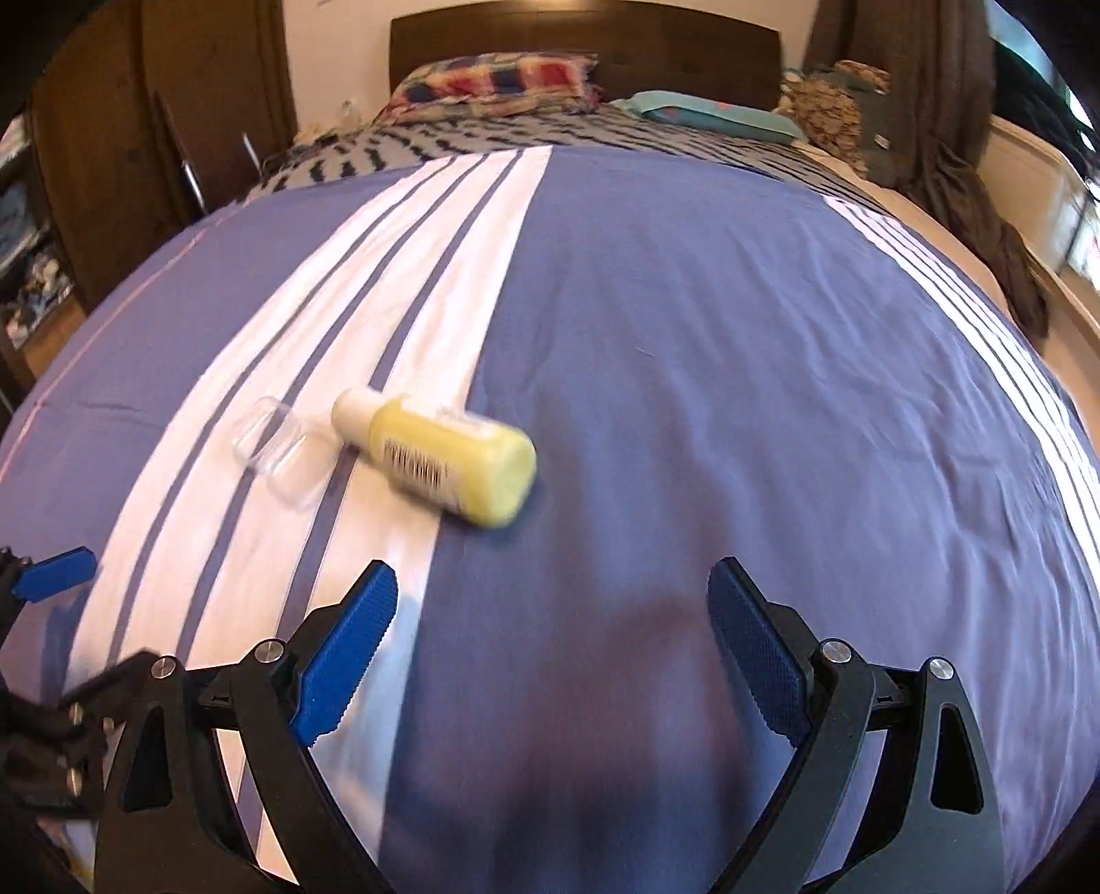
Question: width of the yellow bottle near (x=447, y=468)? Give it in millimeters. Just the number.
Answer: 32

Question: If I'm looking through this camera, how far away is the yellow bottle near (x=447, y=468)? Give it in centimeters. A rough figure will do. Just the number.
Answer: 13

